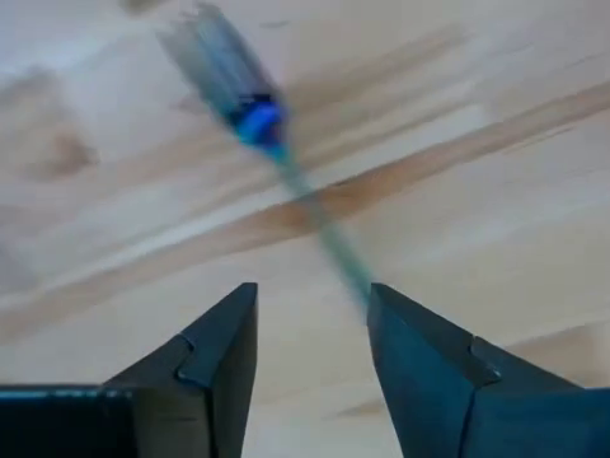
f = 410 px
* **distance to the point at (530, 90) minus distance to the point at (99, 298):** -3.3 cm
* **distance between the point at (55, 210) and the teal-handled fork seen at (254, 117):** 10.4 cm
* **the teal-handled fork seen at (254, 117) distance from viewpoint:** 16.2 cm
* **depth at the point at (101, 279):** 19.1 cm
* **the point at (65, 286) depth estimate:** 19.3 cm
